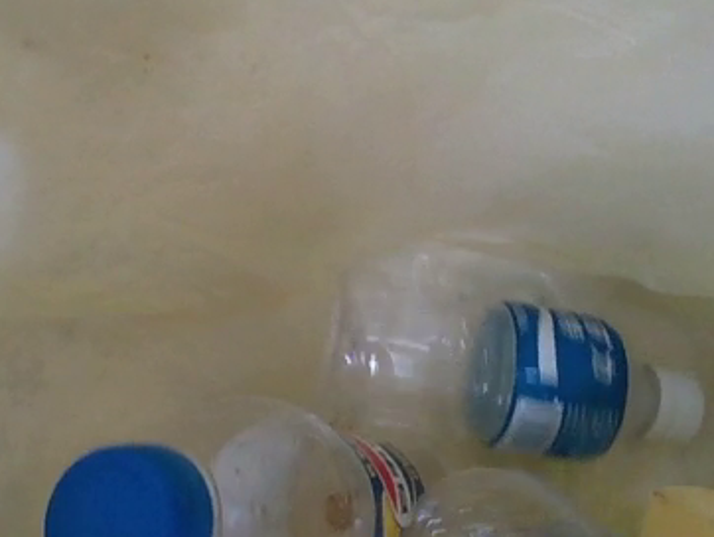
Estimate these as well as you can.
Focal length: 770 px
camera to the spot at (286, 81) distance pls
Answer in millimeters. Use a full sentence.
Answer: The z-distance from the camera to the spot at (286, 81) is 196 mm.
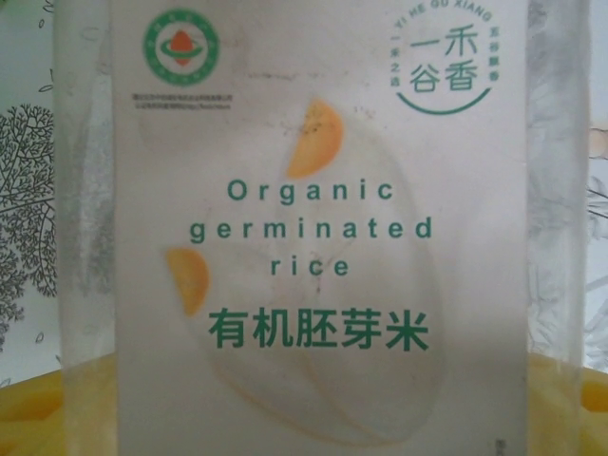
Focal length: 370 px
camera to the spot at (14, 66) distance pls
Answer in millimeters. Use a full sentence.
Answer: The z-distance from the camera to the spot at (14, 66) is 127 mm.
